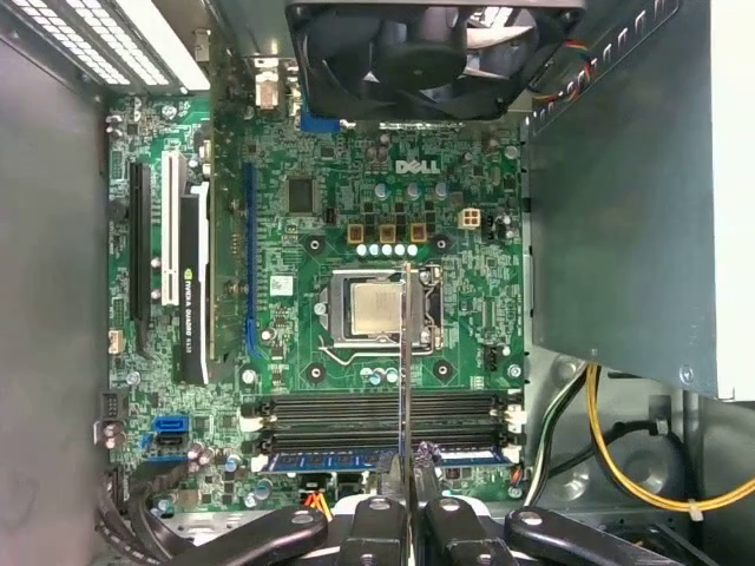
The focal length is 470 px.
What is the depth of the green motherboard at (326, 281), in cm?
27.6
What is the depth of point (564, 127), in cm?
24.3
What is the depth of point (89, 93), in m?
0.26
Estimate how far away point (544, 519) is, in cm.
10.3
